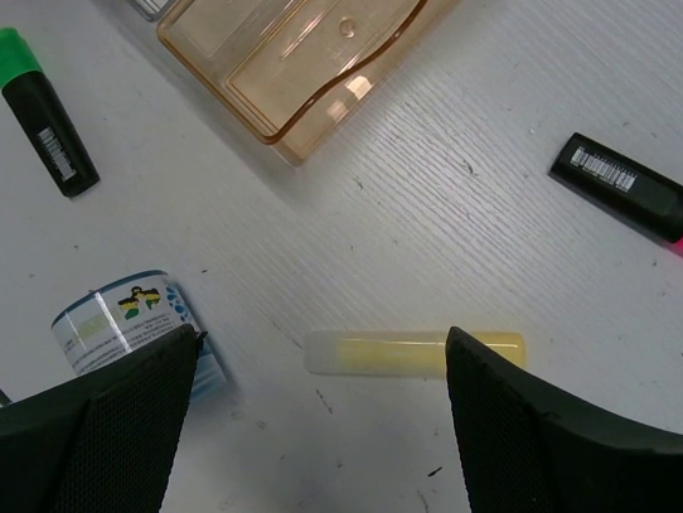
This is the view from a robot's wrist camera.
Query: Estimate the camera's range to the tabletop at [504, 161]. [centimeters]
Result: 27.2 centimeters
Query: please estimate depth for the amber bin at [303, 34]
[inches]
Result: 11.4 inches
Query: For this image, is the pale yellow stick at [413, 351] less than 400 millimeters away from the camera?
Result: Yes
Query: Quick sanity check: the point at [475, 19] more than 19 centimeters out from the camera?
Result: Yes
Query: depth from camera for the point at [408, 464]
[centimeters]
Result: 27.2 centimeters
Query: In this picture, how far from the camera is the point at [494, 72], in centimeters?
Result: 27.5 centimeters
